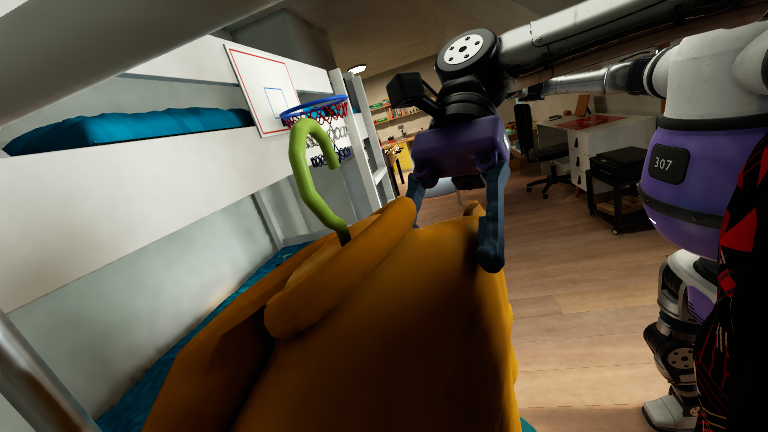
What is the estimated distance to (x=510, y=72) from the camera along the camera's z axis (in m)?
0.29

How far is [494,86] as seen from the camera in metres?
0.31

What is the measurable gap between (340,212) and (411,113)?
16.185 ft

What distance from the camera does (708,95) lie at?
57.2cm

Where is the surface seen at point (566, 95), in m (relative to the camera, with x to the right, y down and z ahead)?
(2.562, -1.692, 4.096)

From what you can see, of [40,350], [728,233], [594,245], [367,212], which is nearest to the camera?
[728,233]

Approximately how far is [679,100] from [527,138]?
2.85 metres

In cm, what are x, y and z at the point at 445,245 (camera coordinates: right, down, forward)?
(4.3, 2.1, 20.6)

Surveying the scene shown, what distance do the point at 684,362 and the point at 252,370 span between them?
140.6 cm

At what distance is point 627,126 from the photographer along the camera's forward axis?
8.265 ft

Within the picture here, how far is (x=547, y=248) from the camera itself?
95.81 inches

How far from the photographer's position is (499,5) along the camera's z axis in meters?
2.51

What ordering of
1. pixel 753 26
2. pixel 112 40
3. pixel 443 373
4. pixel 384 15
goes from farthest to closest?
pixel 384 15 > pixel 753 26 > pixel 443 373 > pixel 112 40

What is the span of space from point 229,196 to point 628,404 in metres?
1.69

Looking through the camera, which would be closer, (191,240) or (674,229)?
(674,229)

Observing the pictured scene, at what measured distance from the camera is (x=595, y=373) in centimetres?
136.6

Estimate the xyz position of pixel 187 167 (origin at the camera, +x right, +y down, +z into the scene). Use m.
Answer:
(-0.381, -0.094, 0.566)

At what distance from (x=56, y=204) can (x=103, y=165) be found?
0.08 metres

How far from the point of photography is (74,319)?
46.35 inches

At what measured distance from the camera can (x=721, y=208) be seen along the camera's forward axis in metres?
0.58

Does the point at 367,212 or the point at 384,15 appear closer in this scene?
the point at 367,212

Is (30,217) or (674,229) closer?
(30,217)

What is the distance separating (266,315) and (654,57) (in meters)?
1.06
